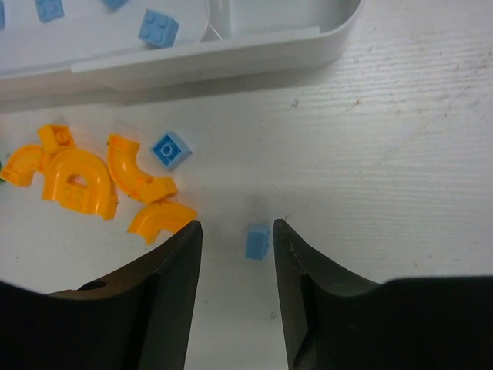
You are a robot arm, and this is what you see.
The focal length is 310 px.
<question>Does the right side of the frame lie nearer to the blue brick at [159, 27] than the left side does?
Options: yes | no</question>
<answer>no</answer>
<question>Discarding the one that sits higher in the picture, which of the orange curved lego at [93, 196] or the blue brick at [159, 27] is kept?
Options: the blue brick | the orange curved lego</question>
<answer>the orange curved lego</answer>
<question>Cutting away the image from the bottom up, is the blue brick at [159, 27] gone before the orange curved lego at [93, 196]?
Options: yes | no</question>
<answer>no</answer>
<question>Quick one, camera's view: which side of the blue brick at [159, 27] is closer to the gripper, left or right?
Options: left | right</question>
<answer>right</answer>
